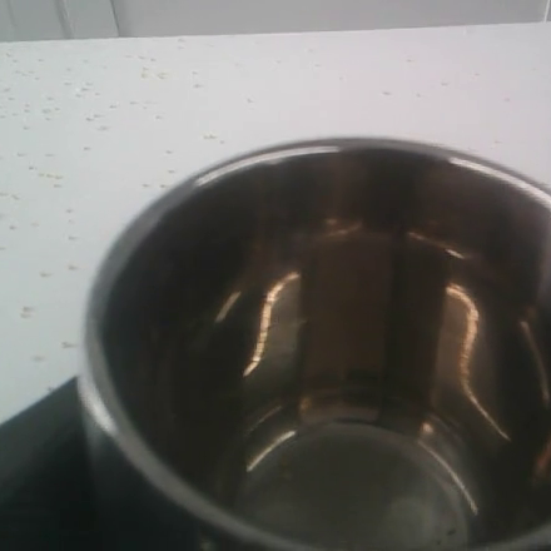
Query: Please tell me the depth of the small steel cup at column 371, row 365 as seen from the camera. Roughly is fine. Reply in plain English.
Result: Looking through the camera, the small steel cup at column 371, row 365 is about 4 inches away.
